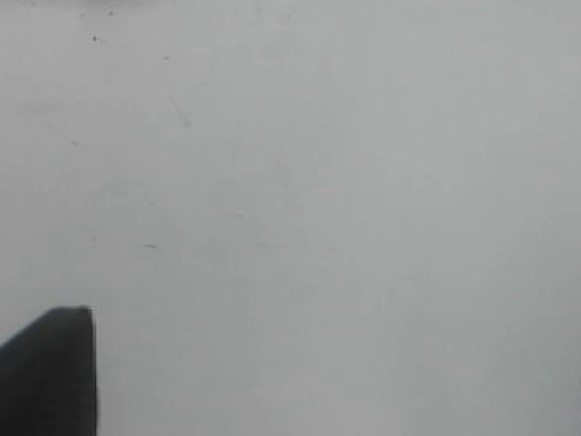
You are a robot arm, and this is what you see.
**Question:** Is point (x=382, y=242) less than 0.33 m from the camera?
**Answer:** No.

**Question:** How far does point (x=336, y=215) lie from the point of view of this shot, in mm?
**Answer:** Roughly 424 mm.

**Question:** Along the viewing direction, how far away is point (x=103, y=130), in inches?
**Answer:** The camera is 18.2 in from point (x=103, y=130).

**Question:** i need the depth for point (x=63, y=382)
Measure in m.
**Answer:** It's about 0.108 m away.

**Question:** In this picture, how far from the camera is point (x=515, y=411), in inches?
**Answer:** Around 14.2 in.

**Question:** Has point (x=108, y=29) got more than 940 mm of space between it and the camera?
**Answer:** No.

